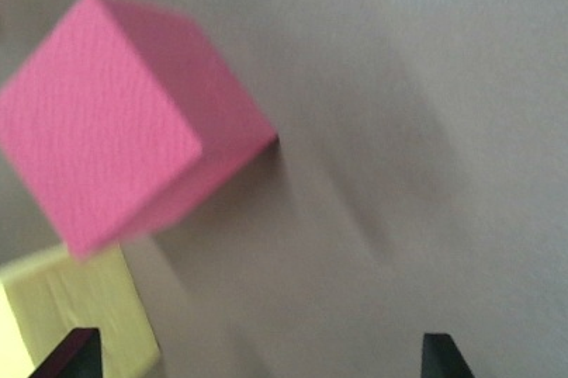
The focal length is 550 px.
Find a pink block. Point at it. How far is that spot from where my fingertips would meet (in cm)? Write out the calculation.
Where the fingertips would meet: pixel (262, 360), depth ≈ 16.4 cm
Pink block: pixel (125, 120), depth ≈ 16.0 cm
Ahead = object depth − fingertip depth = 16.0 − 16.4 = -0.4 cm
Right of the fingertips ≈ -4.0 cm
Down from the fingertips ≈ -7.2 cm
Distance = √(ahead² + right² + down²) = √((-0.4)² + (-4.0)² + (-7.2)²) = 8.2 cm
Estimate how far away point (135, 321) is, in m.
0.232
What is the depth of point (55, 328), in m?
0.194
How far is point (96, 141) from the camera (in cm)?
16.4
